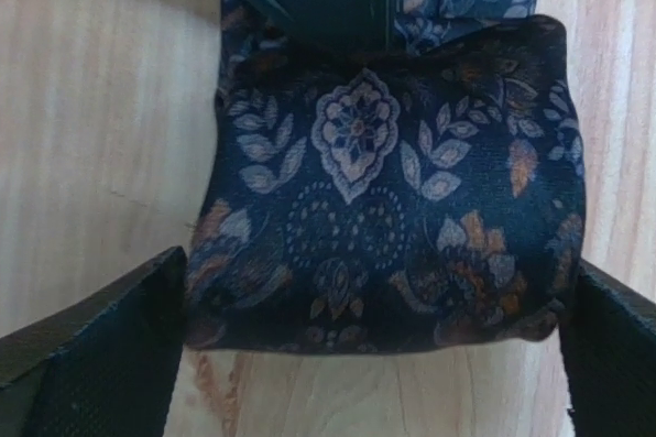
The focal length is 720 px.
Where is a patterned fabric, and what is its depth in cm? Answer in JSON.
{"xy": [391, 232], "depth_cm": 11.4}
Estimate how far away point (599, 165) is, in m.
0.17
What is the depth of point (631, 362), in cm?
9.1
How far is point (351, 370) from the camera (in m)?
0.16
